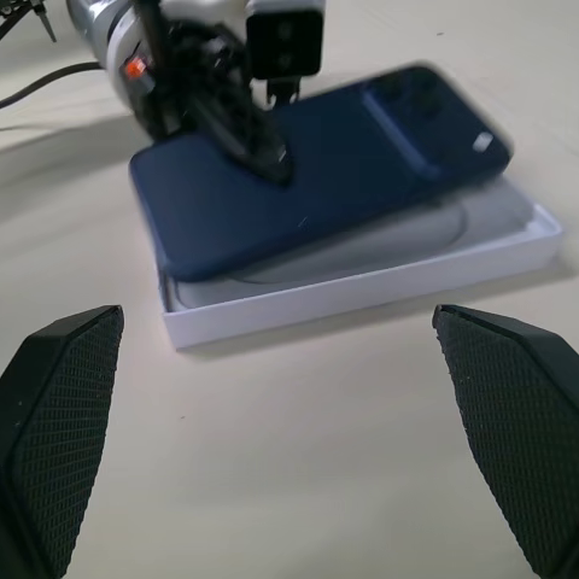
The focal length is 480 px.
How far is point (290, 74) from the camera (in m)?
0.268
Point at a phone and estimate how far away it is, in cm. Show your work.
Pixel: (390, 141)
Edge pixels: (147, 222), (479, 115)
Size in the image = sqrt((479 - 147)**2 + (222 - 115)**2) = 349 px
True size ~ 15.8 cm
Depth = focal length * true size / size in the image = 480 * 15.8 / 349 = 21.7 cm
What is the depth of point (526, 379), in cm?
7.1
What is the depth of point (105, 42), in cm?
25.0
